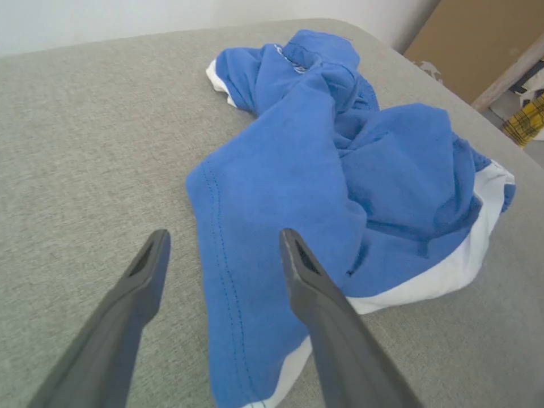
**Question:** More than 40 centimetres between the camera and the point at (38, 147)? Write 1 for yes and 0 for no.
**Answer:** 0

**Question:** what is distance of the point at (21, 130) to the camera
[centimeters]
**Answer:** The point at (21, 130) appears at a camera distance of 17.1 centimetres.

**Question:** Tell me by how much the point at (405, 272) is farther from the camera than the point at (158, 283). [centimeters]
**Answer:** In this image, the point at (405, 272) is behind the point at (158, 283) by roughly 8.9 centimetres.

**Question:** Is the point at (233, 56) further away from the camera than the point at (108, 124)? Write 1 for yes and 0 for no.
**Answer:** 1

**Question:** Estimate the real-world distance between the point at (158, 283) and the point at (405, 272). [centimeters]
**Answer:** The 3D distance between the point at (158, 283) and the point at (405, 272) comes to 14.4 centimetres.

